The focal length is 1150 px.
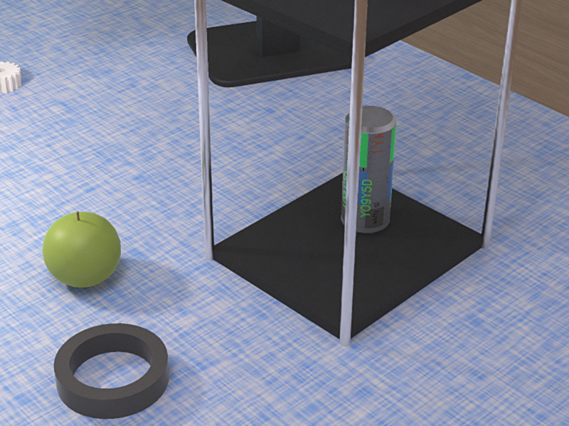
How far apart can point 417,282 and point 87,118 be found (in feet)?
1.718

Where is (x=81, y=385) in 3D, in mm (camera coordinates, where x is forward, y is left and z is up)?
(1035, 182, -155)

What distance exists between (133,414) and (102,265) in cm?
18.0

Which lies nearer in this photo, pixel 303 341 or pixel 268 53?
pixel 303 341

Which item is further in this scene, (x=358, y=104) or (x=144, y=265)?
(x=144, y=265)

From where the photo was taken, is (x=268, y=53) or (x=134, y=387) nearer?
(x=134, y=387)

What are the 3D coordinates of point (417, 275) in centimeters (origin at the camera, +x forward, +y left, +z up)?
(118.7, -13.7, -6.5)

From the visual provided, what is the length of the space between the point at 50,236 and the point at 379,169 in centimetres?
34.2

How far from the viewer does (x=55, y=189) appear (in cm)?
133.8

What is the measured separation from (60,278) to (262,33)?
553 millimetres

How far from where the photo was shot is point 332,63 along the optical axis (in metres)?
1.580

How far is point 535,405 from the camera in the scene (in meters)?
1.051

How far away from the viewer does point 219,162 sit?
138.7cm

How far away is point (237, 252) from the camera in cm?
121.8

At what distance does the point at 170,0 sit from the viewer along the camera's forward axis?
1.770 metres

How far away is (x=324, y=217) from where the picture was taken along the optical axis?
1.272m

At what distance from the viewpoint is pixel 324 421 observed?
1033 mm
